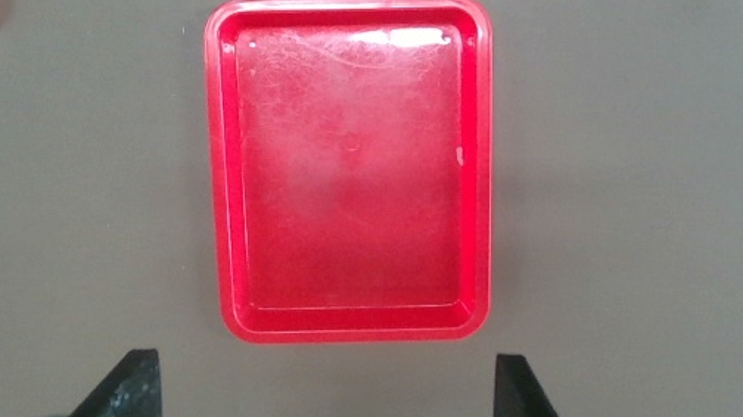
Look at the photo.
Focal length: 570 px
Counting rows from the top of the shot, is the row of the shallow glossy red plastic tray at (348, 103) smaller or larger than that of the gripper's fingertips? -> smaller
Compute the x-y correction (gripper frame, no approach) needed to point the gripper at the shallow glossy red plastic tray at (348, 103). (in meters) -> 0.007 meters to the left; 0.067 meters up
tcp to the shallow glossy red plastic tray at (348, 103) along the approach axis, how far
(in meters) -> 0.407 meters
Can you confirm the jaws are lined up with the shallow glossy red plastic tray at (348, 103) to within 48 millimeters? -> no
